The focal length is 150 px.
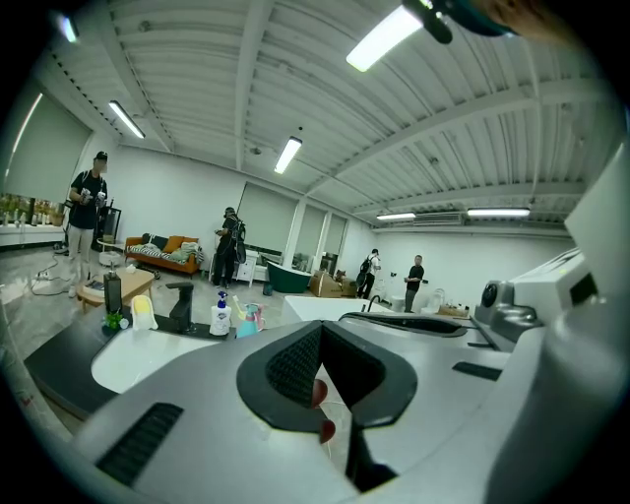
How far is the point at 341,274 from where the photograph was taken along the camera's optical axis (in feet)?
14.788

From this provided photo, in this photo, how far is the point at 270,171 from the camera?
11.222ft

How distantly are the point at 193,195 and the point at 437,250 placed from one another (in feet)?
21.190

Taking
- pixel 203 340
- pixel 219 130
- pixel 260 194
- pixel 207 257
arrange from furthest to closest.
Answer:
pixel 260 194 → pixel 207 257 → pixel 219 130 → pixel 203 340

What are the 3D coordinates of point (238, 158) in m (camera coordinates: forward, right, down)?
(2.652, -1.673, -1.948)

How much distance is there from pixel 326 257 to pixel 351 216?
1.669 metres

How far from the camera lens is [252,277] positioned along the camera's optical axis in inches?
125.44

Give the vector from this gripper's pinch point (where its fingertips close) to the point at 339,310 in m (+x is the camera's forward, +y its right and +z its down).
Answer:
(1.421, 0.226, 0.599)

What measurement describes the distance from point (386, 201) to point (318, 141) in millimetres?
2390

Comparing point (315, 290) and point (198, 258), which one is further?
point (315, 290)

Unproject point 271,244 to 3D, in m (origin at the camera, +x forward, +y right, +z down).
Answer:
(4.046, -1.293, -0.161)

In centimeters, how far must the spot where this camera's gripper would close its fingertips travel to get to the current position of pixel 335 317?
136.1

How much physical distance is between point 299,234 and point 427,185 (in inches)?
133.91

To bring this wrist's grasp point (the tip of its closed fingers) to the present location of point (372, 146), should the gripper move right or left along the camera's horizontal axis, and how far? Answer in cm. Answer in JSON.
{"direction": "right", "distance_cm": 80.9}

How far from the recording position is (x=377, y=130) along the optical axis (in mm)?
1549

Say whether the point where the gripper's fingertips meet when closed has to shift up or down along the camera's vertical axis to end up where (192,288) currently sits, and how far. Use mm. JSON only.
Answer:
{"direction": "down", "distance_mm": 80}

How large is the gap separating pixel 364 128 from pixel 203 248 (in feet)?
13.172

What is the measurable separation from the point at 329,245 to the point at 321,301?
123.65 inches

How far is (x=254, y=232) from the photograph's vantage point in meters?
3.799

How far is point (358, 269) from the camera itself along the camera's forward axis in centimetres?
514.0

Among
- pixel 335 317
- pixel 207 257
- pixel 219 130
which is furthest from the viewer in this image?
pixel 207 257

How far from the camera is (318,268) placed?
4.586 meters

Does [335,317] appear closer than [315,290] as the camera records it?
Yes

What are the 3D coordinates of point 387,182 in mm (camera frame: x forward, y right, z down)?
(2728, 1432, -1392)

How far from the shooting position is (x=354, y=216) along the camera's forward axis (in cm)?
486.4

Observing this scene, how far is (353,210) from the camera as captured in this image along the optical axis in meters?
4.607
